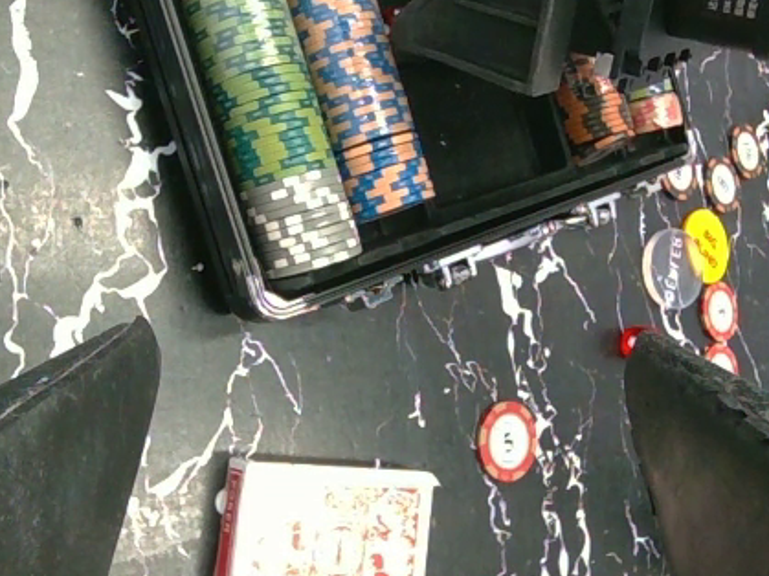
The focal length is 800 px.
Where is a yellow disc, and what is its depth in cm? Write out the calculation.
Position in the image: (711, 241)
Opposite edges: (699, 209), (718, 280)
Span in pixels = √((718 - 699)² + (280 - 209)²) = 73 px
Physical span ≈ 4.9 cm
Depth = focal length × physical span / span in pixels = 800 × 4.9 / 73 = 53.7 cm
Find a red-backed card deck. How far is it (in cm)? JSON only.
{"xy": [322, 549], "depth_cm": 31.3}
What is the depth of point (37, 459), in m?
0.100
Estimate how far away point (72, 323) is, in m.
0.285
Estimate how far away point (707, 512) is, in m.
0.108
